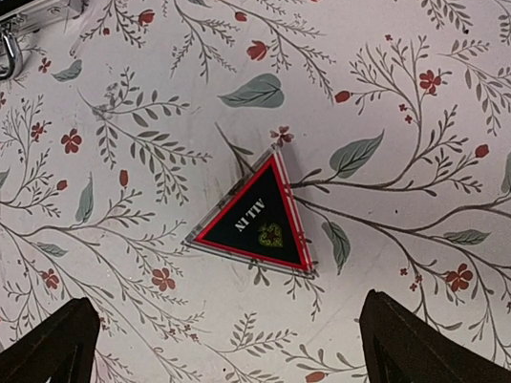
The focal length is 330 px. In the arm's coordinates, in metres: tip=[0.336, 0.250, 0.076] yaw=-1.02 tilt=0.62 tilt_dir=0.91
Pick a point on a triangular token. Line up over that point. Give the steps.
Triangular token: pixel (254, 223)
Spot straight below the gripper: (259, 270)
Offset right in the image ≈ -0.002 m
Offset up in the image ≈ 0.026 m
Image right, in the arm's axes = (cos(yaw), sin(yaw)) = (cos(-1.02), sin(-1.02)) = (0.523, -0.852)
Image up, in the arm's axes = (-sin(yaw), cos(yaw)) = (0.852, 0.523)
Move = offset right · image right + offset up · image up = -0.002 · (0.523, -0.852) + 0.026 · (0.852, 0.523) = (0.021, 0.015) m
Target = tip + move = (0.336, 0.250) + (0.021, 0.015) = (0.357, 0.265) m
Length of the move = √(0.021² + 0.015²) = 0.026 m
Lined up to begin with (within 0.02 m)? 0.026 ≥ 0.02, so no
